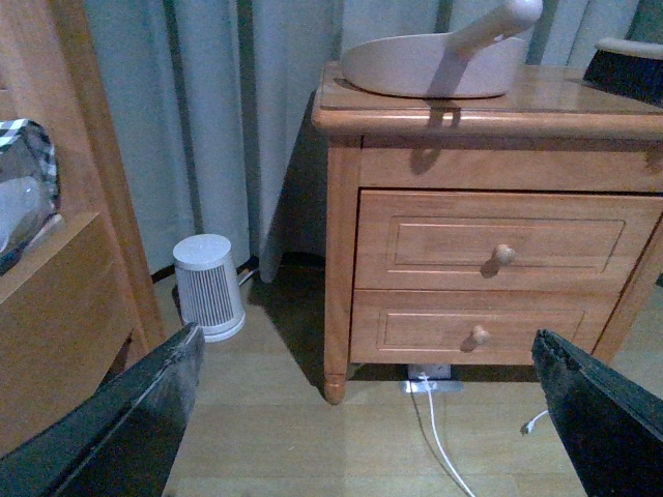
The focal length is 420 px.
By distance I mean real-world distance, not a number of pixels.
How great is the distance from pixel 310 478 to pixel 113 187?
0.49 meters

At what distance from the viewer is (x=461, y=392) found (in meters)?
0.73

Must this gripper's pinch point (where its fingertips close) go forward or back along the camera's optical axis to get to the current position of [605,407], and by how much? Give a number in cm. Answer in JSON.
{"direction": "back", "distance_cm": 2.4}

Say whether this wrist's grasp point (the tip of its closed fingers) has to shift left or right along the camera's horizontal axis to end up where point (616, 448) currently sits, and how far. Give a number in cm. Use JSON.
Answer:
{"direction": "right", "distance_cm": 4.4}

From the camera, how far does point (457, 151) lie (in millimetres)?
456

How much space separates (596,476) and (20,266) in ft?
1.43

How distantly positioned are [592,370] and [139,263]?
57.4cm

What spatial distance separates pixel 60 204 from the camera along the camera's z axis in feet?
1.58

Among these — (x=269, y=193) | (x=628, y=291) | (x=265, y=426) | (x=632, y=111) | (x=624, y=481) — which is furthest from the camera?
(x=269, y=193)

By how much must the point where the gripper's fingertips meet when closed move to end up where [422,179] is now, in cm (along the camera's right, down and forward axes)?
(9.5, -10.6, 37.3)

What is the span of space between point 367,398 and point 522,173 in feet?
1.51

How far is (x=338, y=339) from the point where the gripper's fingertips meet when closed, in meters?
0.52

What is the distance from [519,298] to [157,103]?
728mm

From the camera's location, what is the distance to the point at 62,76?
411 millimetres

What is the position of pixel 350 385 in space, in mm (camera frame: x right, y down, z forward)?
(36, 241, 754)

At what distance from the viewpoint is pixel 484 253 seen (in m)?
0.52

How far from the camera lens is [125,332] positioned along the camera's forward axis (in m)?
0.53

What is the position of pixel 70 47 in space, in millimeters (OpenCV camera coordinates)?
(-271, -215, 426)

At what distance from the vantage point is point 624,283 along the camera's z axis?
21.28 inches

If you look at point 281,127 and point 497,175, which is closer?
point 497,175

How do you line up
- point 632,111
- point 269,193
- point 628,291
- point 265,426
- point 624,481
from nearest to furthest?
point 624,481 < point 632,111 < point 628,291 < point 265,426 < point 269,193

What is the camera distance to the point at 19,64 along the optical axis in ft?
1.32

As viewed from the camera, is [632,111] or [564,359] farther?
[632,111]

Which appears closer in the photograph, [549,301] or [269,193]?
[549,301]

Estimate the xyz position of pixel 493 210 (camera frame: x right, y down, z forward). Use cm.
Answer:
(19.3, -5.1, 48.9)

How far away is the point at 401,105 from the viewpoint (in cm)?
44.1

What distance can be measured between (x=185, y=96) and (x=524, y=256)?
65.0 cm
